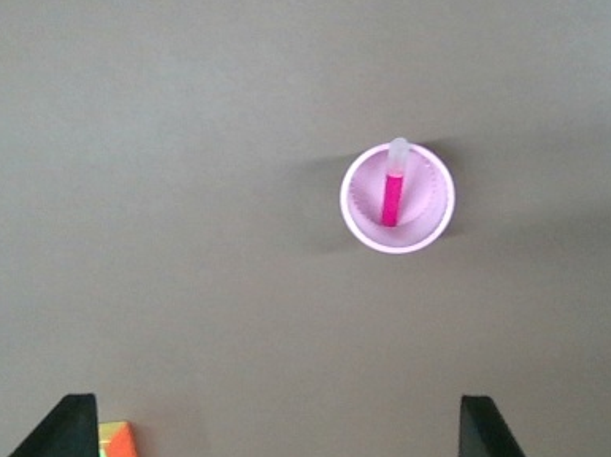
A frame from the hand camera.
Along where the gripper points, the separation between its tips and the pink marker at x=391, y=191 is 36.5 centimeters.
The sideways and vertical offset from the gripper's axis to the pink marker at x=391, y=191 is 7.1 centimeters right and 3.8 centimeters up.
